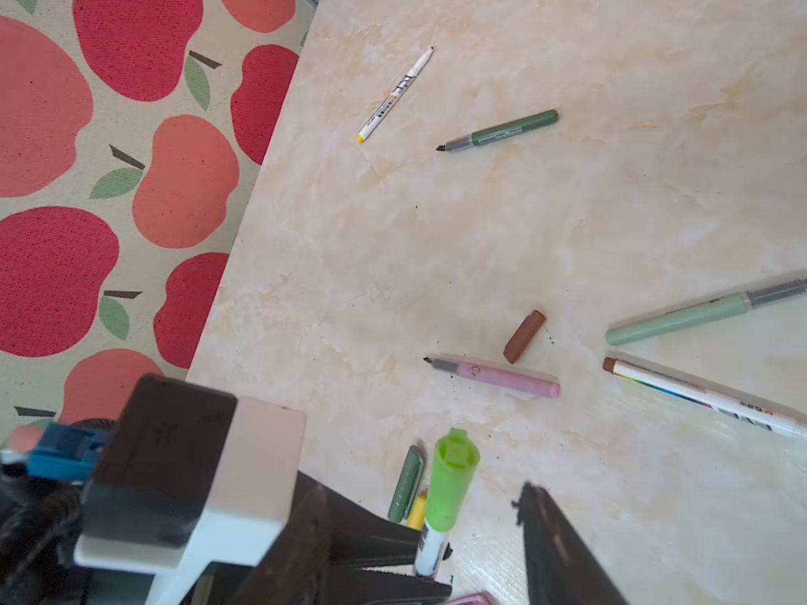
If the brown cap near column 523, row 336 should be pushed away from the sage pen near column 710, row 310, do the fingers go on its left or right side in the camera image?
Answer: Right.
If I want to set a napkin beside the sage pen near column 710, row 310 on the side facing the brown cap near column 523, row 336, which side of the sage pen near column 710, row 310 is that in the image, right or left?
Answer: Left.
Stretching a string straight from the camera to each, which of the dark green pen near column 506, row 131 or the sage pen near column 710, row 310 needs less string?
Answer: The sage pen.
Suppose the image is mirrored top-to-bottom; is the dark green pen near column 506, row 131 then positioned lower in it than the sage pen near column 710, row 310?
Answer: Yes.
